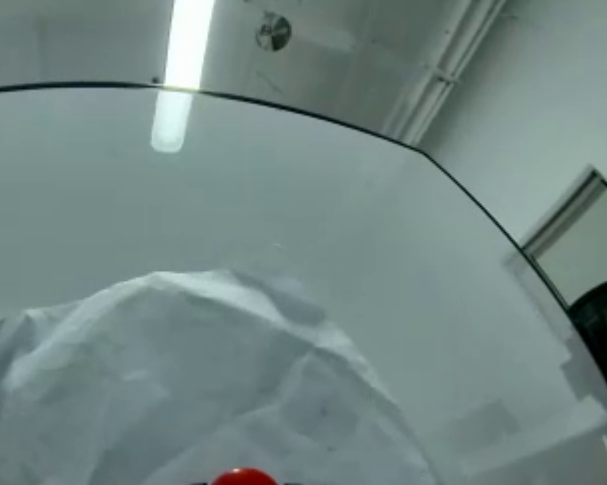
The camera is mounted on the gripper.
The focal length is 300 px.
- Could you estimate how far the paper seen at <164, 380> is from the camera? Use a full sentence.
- The paper seen at <164, 380> has a depth from the camera of 12.7 cm.
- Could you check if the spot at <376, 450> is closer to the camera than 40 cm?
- Yes
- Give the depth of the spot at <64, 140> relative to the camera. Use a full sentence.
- In this image, the depth of the spot at <64, 140> is roughly 27.7 cm.
